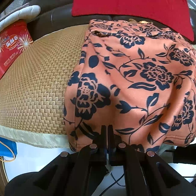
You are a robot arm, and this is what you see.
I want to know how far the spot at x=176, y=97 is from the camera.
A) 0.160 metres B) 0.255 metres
A)
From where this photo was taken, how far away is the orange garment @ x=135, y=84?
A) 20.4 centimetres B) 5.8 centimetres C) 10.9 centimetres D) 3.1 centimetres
A)
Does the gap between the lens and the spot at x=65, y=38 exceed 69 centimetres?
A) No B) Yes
A)
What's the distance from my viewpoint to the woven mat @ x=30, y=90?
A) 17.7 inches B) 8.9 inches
B)
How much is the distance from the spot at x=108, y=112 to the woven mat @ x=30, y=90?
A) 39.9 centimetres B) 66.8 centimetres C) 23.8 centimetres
C)
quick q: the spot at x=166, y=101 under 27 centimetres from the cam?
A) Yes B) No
A)
